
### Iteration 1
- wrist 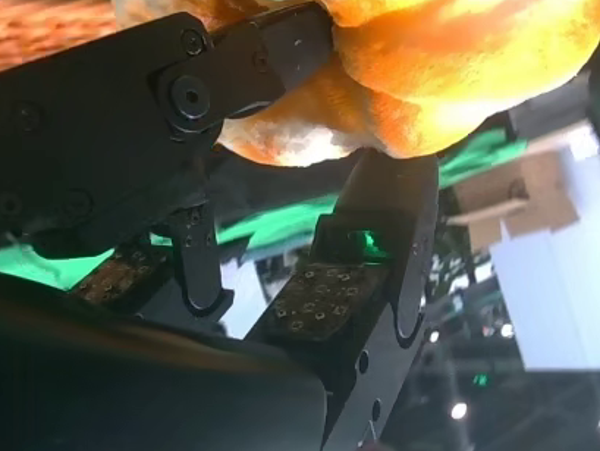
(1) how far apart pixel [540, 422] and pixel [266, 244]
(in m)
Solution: 3.49 metres
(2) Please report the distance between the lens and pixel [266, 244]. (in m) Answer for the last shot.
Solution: 1.48 metres
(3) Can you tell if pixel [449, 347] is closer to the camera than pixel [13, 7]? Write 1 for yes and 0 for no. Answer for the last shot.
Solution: 0

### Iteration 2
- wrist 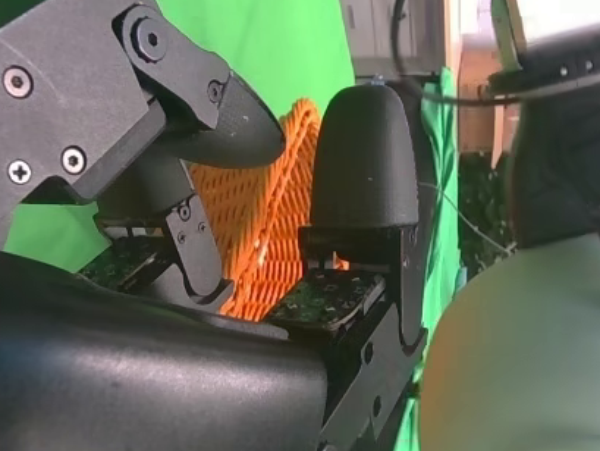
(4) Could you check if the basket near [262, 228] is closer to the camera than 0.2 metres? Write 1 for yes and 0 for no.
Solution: 0
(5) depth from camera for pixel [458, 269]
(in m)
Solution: 1.61 metres
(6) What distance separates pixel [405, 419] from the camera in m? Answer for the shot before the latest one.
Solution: 4.81 metres
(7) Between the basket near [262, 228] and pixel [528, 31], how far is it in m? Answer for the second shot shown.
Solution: 0.16 metres
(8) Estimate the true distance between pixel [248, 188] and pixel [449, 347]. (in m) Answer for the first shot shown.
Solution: 4.57 metres
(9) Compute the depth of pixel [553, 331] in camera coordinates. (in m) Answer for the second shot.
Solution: 0.24 metres
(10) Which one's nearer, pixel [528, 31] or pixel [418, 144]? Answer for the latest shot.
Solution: Pixel [528, 31]
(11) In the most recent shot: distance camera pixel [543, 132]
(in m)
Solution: 0.28 metres
